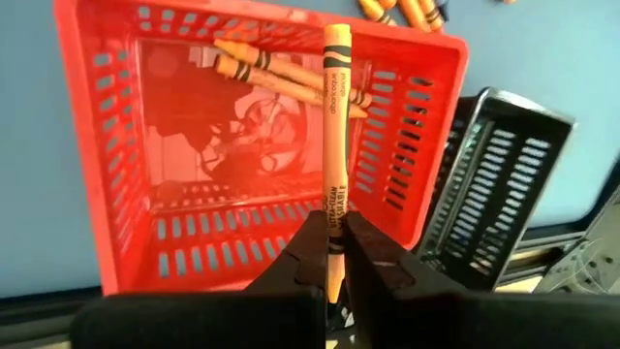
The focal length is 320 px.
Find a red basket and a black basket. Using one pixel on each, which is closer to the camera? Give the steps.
Red basket: at (197, 219), depth ≈ 17.3 cm
Black basket: at (515, 137), depth ≈ 24.4 cm
Compare the depths: 17.3 < 24.4
Closer: red basket
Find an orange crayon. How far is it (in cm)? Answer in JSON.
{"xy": [233, 68], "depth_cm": 14.6}
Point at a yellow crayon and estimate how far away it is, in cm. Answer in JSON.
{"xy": [239, 49], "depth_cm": 14.2}
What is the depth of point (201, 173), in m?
0.169
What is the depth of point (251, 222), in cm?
18.2
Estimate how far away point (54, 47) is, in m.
0.122
